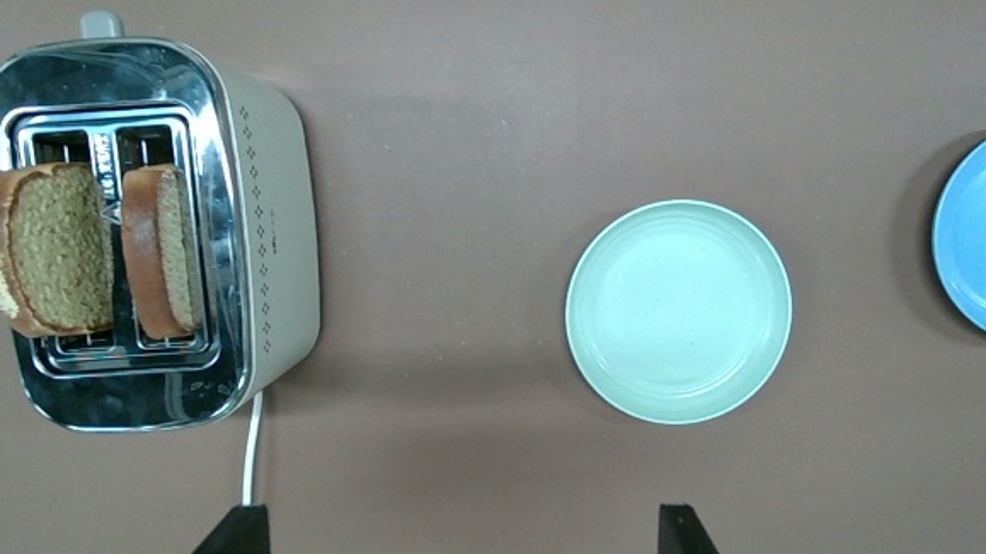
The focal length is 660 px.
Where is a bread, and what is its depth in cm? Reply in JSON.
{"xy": [43, 234], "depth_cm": 38.8}
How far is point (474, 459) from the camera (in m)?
0.61
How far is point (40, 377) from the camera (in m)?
0.42
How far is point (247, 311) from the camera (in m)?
0.43
